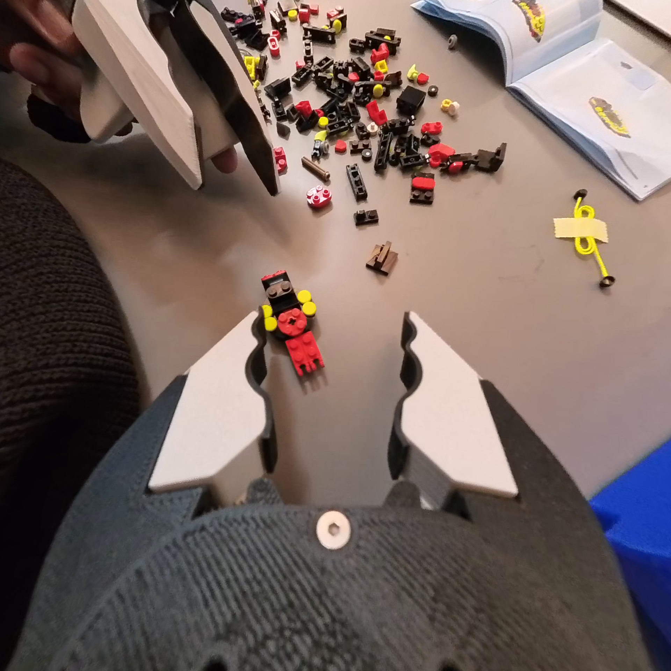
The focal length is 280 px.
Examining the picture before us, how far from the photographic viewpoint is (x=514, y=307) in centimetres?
17.7

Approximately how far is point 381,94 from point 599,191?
0.582 ft

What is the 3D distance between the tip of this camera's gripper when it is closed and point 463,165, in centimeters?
15.0

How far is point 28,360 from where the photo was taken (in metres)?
0.120

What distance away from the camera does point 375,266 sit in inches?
7.14

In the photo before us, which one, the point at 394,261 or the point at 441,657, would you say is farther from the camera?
the point at 394,261

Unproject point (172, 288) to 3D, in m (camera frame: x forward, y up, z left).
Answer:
(0.181, 0.030, 0.104)

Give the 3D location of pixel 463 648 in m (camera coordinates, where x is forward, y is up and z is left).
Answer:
(0.038, -0.042, -0.017)

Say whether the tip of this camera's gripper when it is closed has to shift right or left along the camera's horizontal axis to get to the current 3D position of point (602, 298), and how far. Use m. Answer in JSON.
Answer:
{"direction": "right", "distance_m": 0.169}

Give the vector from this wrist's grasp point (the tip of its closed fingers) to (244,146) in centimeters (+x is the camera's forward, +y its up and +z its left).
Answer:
(1.0, 9.4, 5.2)

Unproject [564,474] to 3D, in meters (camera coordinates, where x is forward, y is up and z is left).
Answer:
(0.063, -0.031, -0.051)

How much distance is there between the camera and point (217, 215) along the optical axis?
19.6 cm

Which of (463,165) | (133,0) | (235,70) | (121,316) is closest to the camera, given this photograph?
(133,0)

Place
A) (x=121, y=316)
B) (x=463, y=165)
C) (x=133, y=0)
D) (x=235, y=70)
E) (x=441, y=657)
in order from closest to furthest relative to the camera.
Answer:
(x=441, y=657)
(x=133, y=0)
(x=235, y=70)
(x=121, y=316)
(x=463, y=165)

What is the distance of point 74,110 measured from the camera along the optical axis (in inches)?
6.63

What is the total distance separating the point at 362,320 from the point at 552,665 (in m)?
0.148

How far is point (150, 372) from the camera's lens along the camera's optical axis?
16.6 cm

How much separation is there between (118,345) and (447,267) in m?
0.201

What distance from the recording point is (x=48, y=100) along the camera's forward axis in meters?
0.172

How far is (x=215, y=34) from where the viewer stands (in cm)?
15.1

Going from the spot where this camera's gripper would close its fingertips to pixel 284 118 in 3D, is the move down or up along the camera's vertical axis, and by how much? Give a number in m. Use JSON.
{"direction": "up", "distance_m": 0.155}

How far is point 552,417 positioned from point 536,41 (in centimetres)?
28.7

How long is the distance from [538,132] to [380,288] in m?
0.181

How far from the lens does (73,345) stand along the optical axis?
0.136 m

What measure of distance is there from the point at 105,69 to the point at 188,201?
0.094m

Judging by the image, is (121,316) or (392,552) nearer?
(392,552)

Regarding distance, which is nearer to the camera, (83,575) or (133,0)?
(83,575)
